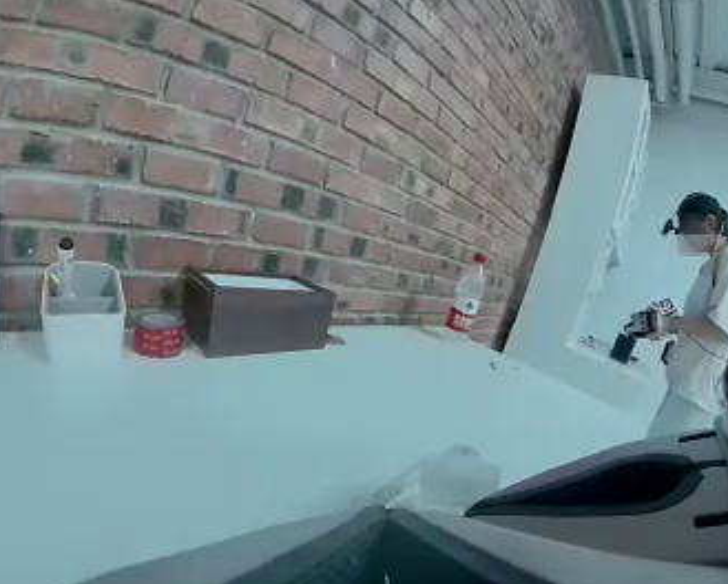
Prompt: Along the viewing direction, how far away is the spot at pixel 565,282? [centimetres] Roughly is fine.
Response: 119 cm

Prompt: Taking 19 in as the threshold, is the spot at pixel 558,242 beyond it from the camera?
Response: yes

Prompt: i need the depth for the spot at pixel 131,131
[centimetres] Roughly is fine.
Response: 38 cm

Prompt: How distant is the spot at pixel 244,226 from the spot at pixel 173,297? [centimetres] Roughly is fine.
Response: 15 cm

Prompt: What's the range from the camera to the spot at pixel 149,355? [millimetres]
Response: 366 mm

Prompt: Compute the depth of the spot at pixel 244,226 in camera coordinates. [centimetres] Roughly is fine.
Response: 52 cm

